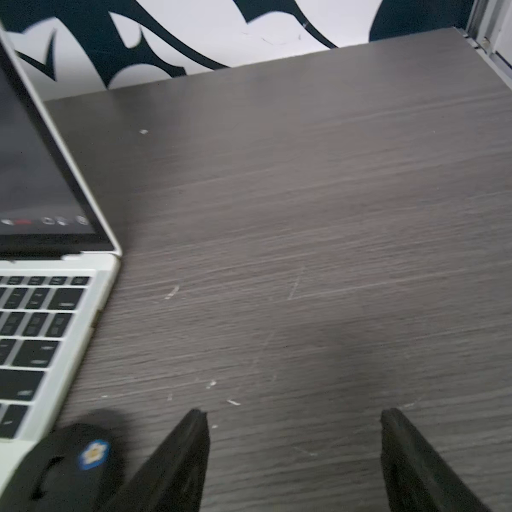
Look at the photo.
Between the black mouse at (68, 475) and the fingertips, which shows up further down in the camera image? the black mouse at (68, 475)
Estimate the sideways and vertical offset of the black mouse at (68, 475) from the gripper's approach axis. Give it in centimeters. 12 cm to the left / 7 cm down
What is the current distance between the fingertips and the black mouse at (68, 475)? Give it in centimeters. approx. 14 cm
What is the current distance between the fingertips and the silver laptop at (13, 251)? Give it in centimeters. approx. 28 cm
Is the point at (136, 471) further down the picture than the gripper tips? yes
